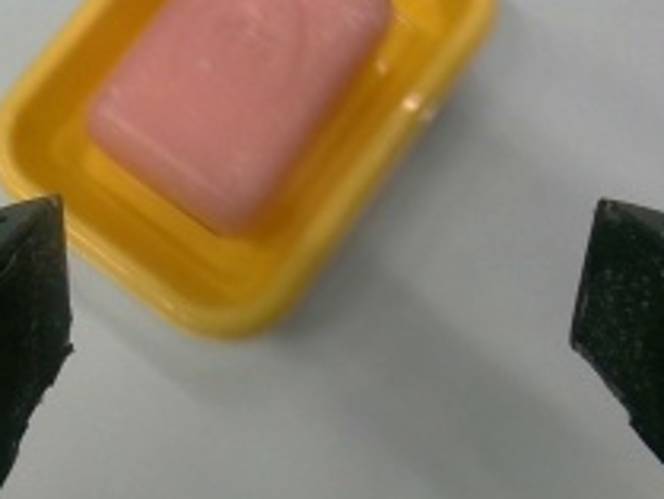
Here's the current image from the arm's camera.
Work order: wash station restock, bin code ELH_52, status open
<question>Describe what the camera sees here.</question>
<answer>A pink bar of soap sits in a yellow dish with rounded corners, resting on a plain light grey surface. The dish is towards the upper left and is partly cut off by the top of the photo. Two dark gripper fingers show at the left and right edges.</answer>
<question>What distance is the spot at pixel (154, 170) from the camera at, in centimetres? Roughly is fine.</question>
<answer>17 centimeters</answer>
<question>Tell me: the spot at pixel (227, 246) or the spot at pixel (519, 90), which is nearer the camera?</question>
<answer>the spot at pixel (227, 246)</answer>
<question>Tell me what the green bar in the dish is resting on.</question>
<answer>The bar is pink, not green; it's resting in the dish.</answer>
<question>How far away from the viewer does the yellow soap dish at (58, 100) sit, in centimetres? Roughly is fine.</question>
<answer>18 centimeters</answer>
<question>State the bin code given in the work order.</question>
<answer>The bin code is ELH_52.</answer>
